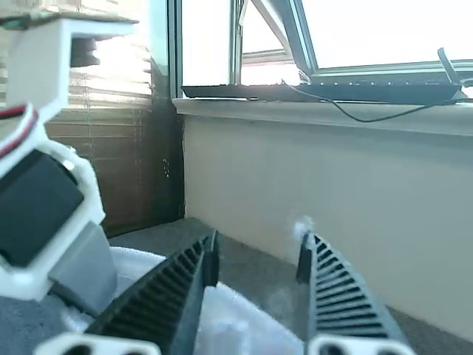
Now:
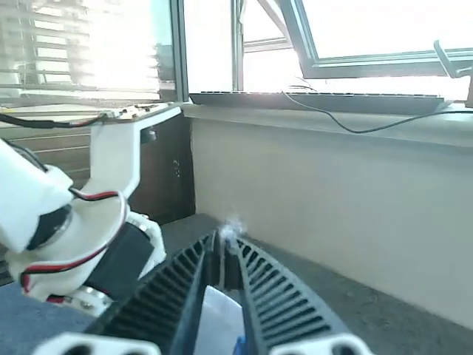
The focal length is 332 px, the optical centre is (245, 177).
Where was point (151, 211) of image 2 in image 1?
[136, 213]
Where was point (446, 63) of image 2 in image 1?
[451, 72]
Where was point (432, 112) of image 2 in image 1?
[449, 100]
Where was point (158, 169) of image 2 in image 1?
[146, 168]
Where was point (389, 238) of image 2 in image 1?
[395, 245]
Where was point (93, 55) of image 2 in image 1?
hidden
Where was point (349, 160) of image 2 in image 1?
[352, 159]
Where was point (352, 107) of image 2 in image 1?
[360, 96]
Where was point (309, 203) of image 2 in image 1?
[307, 206]
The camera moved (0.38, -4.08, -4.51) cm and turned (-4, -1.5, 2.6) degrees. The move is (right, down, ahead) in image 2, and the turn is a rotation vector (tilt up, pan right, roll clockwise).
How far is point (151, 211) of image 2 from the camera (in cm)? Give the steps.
Same point in image 1: (136, 213)
Lens distortion: small
Without the rotation = (136, 213) rotated by (4, 1.5, -2.6) degrees = (147, 194)
Shift in y = 194 − 211 = -17 px
Pixels from centre = 194 − 177 = 17 px
Depth = (focal length × move down − pixels from centre × move ahead) ÷ shift = (332 × (-4.08) − 17 × (-4.51)) ÷ (-17) = (-1354.56 − (-76.67)) ÷ (-17) = -1277.89 ÷ (-17) = 75.2 cm
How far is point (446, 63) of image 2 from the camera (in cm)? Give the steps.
Same point in image 1: (451, 72)
Lens distortion: small
Without the rotation = (451, 72) rotated by (4, 1.5, -2.6) degrees = (463, 34)
Shift in y = 34 − 63 = -29 px
Pixels from centre = 34 − 177 = -143 px
Depth = (focal length × move down − pixels from centre × move ahead) ÷ shift = (332 × (-4.08) − (-143) × (-4.51)) ÷ (-29) = (-1354.56 − 644.93) ÷ (-29) = -1999.49 ÷ (-29) = 68.9 cm
